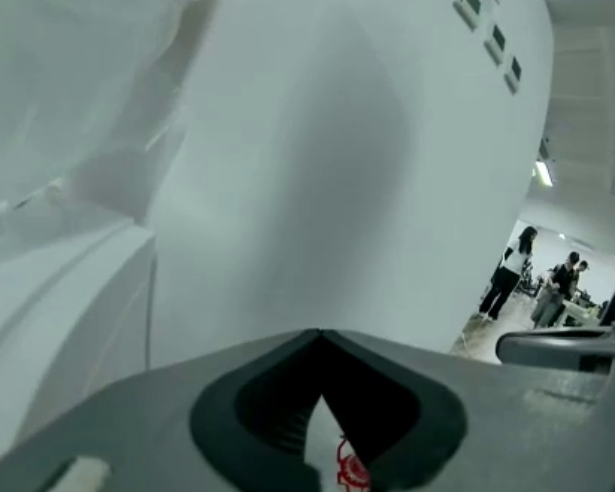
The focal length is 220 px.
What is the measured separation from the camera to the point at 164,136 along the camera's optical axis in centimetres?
20.2

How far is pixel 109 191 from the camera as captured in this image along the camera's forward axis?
18.7 cm

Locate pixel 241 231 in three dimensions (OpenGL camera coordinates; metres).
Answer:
(-0.085, 0.017, -0.282)

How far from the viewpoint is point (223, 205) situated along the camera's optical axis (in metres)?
0.260

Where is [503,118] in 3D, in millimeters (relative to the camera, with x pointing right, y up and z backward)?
(492, 306, -392)

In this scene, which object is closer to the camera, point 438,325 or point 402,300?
point 402,300

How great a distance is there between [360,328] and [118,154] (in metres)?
0.487

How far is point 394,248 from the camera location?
0.400 metres

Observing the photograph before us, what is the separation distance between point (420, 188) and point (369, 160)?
0.129 meters

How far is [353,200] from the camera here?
326 millimetres

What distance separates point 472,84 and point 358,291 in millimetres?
484

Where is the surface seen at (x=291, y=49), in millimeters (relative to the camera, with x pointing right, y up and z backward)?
(-22, 234, -210)

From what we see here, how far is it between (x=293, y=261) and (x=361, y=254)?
0.121 metres

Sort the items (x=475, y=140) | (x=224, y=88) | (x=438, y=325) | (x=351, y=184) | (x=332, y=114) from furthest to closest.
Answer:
(x=438, y=325)
(x=475, y=140)
(x=351, y=184)
(x=332, y=114)
(x=224, y=88)

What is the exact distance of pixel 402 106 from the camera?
0.959 feet

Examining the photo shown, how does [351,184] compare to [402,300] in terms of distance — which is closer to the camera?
[351,184]

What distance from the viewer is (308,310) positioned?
1.253ft

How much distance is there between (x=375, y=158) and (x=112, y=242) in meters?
0.335

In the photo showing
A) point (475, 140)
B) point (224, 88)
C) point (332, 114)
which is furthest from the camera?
point (475, 140)

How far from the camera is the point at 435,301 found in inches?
20.94

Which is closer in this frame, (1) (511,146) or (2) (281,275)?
(2) (281,275)

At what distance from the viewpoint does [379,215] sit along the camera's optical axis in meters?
0.357

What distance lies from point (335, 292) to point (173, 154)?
0.316m
